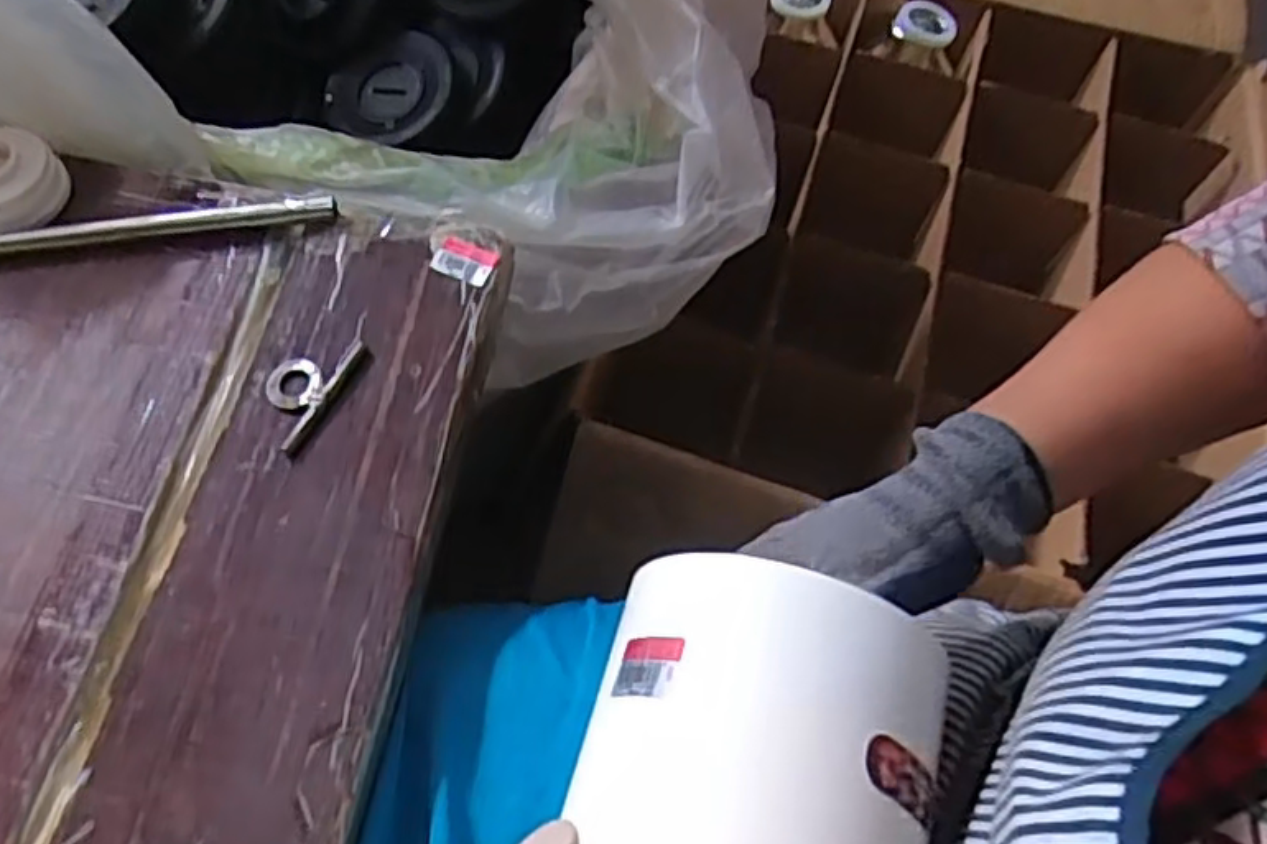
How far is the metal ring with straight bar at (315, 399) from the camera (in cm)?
50.8
